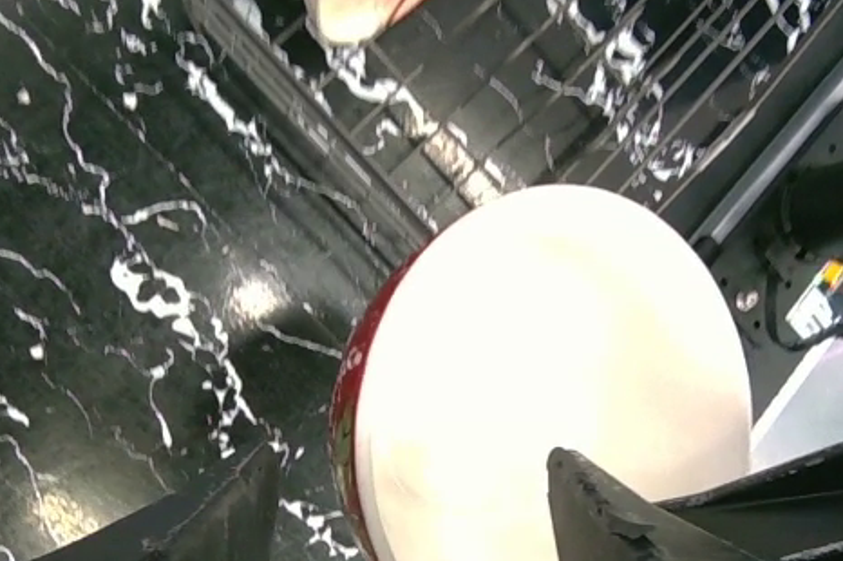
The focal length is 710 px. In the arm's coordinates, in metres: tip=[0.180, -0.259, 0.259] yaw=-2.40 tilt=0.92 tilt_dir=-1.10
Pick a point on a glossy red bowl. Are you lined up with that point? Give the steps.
Glossy red bowl: pixel (558, 321)
Where the gripper would land if lowered vertically: (379, 437)
Error right in the picture ~ 0.051 m
Error up in the picture ~ 0.031 m
Picture right, in the arm's axes = (cos(yaw), sin(yaw)) = (cos(-2.40), sin(-2.40)) = (-0.737, -0.675)
Picture up, in the arm's axes = (-sin(yaw), cos(yaw)) = (0.675, -0.737)
Move = error right * picture right + error up * picture up = 0.051 * (-0.737, -0.675) + 0.031 * (0.675, -0.737) = (-0.017, -0.057) m
Target = tip + move = (0.180, -0.259) + (-0.017, -0.057) = (0.163, -0.316) m
Length of the move = sqrt((-0.017)**2 + (-0.057)**2) = 0.059 m
Lined up (within 0.02 m)? 0.059 >= 0.02, so no
